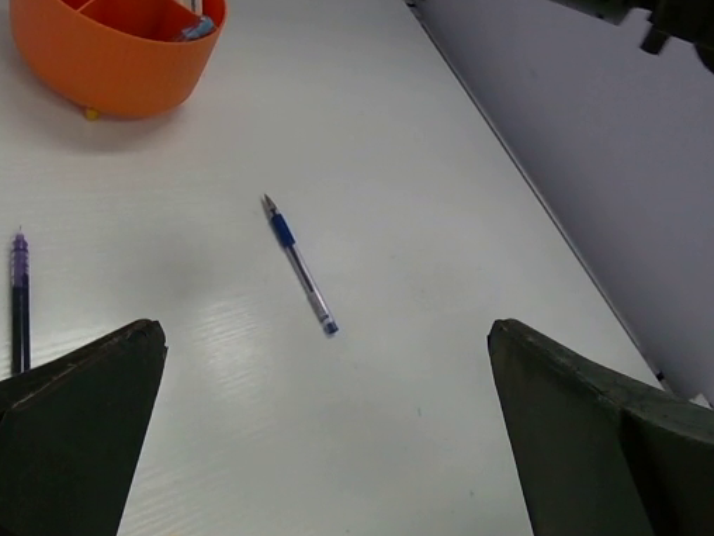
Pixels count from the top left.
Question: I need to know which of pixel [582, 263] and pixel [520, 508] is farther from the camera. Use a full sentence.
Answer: Comparing pixel [582, 263] with pixel [520, 508], the object at greater depth is pixel [582, 263].

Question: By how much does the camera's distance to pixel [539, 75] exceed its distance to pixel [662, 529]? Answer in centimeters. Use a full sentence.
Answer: The extra depth of pixel [539, 75] over pixel [662, 529] is 70cm.

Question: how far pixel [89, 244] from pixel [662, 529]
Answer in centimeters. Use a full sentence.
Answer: The segment joining pixel [89, 244] and pixel [662, 529] has a length of 38cm.

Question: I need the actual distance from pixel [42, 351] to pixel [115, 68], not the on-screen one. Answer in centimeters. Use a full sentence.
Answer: The distance separating pixel [42, 351] and pixel [115, 68] is roughly 20cm.

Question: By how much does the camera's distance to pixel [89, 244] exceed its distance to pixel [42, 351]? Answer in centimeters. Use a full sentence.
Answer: Depth-wise, pixel [89, 244] exceeds pixel [42, 351] by 5cm.

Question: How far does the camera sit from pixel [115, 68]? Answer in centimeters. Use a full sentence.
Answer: From the lens, pixel [115, 68] is about 39cm away.

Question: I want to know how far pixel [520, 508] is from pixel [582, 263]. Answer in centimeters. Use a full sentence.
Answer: Pixel [582, 263] lies at a distance from pixel [520, 508] of about 37cm.

